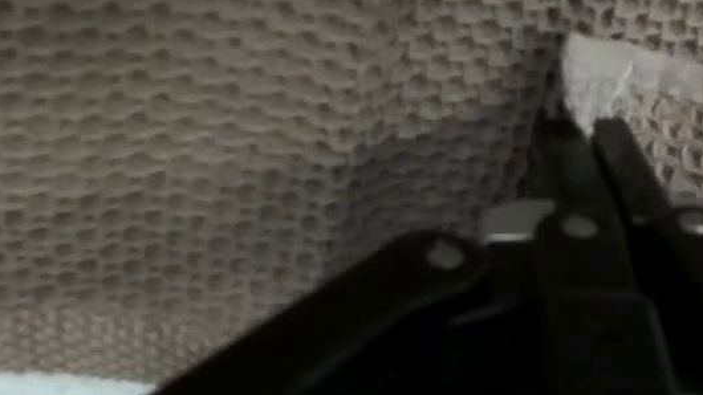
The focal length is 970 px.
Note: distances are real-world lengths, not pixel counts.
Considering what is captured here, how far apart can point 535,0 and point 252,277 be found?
0.078m

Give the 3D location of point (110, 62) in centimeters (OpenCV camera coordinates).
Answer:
(-3.9, -2.2, 15.8)

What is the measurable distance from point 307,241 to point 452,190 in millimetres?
30

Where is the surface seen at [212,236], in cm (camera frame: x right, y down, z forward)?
(-2.6, 0.7, 18.8)

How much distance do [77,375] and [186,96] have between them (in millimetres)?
72

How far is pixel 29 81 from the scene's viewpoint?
0.515 ft

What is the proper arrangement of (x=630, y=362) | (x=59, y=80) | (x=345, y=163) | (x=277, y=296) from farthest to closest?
(x=277, y=296), (x=345, y=163), (x=59, y=80), (x=630, y=362)

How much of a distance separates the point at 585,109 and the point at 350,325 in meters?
0.086

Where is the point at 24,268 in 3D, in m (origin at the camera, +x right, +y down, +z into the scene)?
(-0.060, 0.013, 0.185)

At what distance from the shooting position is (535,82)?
17.4 centimetres

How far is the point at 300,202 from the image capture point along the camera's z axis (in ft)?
0.600

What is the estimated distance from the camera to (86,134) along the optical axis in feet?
0.545

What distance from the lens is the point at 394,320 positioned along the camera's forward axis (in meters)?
0.109

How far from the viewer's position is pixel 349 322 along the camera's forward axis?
10.9cm

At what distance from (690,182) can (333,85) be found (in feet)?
0.265

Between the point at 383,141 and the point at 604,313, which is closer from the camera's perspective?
the point at 604,313

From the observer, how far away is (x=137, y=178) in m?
0.175

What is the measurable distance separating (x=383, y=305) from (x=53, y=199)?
0.084 m

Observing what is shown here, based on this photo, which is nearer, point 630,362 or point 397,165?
point 630,362

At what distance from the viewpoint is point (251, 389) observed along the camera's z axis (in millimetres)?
100

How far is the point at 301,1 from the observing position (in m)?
0.155

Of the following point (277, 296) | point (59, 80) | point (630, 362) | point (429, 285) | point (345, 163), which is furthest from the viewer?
point (277, 296)
